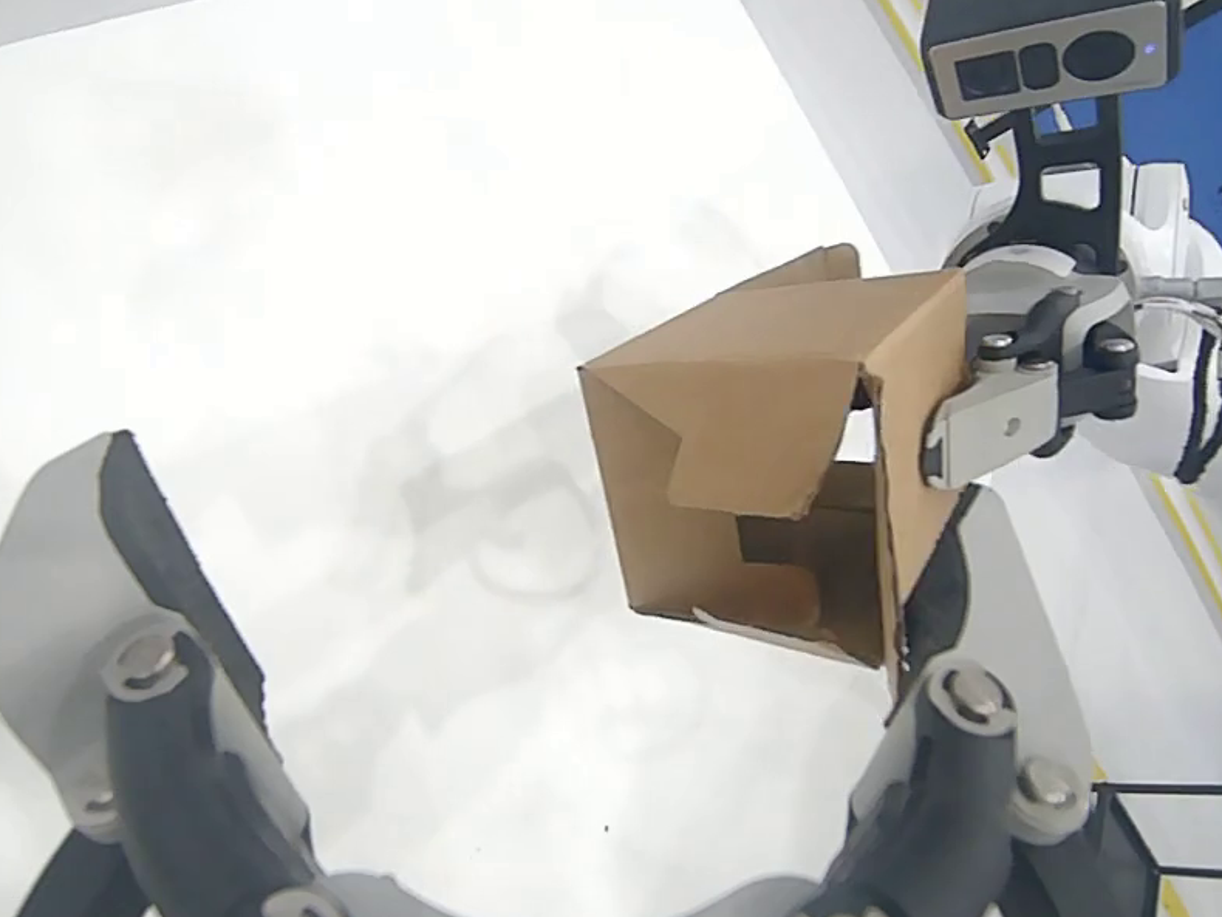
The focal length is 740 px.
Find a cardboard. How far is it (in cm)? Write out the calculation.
Position in the image: (720, 416)
Endpoints: (582, 389), (919, 471)
Size in pixels = sqrt((919 - 582)^2 + (471 - 389)^2) = 347 px
Actual size: about 8.9 cm
Distance from the camera = focal length * actual size / size in pixels = 740 * 8.9 / 347 = 19.0 cm
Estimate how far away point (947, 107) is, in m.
0.234
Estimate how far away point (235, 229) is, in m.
0.303
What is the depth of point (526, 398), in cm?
37.8
